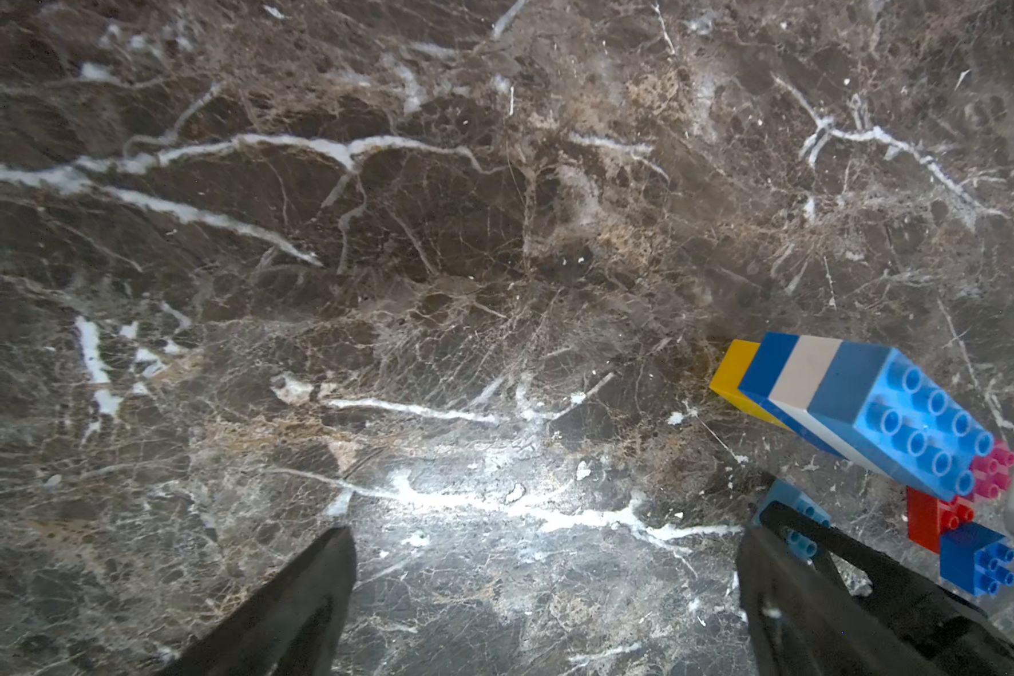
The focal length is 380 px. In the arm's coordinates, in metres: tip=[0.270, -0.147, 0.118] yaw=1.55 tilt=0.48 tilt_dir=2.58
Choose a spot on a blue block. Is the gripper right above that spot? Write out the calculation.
Blue block: pixel (974, 557)
Going straight down, the gripper lands at: (490, 423)
Error right in the image ≈ 0.314 m
Error up in the image ≈ -0.097 m
Image right, in the arm's axes = (cos(yaw), sin(yaw)) = (cos(1.55), sin(1.55)) = (0.021, 1.000)
Image up, in the arm's axes = (-sin(yaw), cos(yaw)) = (-1.000, 0.021)
Move = error right × image right + error up × image up = 0.314 × (0.021, 1.000) + (-0.097) × (-1.000, 0.021) = (0.104, 0.312) m
Goal = tip + move = (0.270, -0.147) + (0.104, 0.312) = (0.374, 0.165) m
Length of the move = √(0.104² + 0.312²) = 0.329 m
Lined up (within 0.02 m)? 0.329 ≥ 0.02, so no
